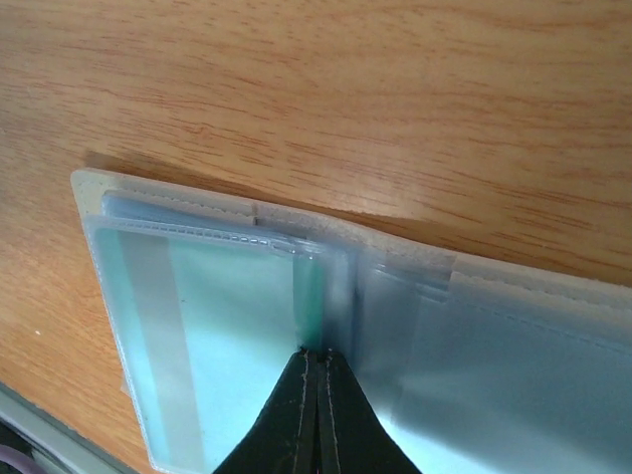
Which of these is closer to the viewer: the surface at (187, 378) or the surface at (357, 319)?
the surface at (357, 319)
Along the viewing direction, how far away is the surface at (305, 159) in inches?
3.1 in
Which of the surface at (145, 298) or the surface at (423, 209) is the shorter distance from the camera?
the surface at (423, 209)
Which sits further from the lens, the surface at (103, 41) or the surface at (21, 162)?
the surface at (21, 162)
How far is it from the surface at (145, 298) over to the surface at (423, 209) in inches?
3.1 in
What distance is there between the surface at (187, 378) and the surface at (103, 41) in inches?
3.5 in
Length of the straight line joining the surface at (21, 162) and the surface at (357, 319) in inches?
4.6 in
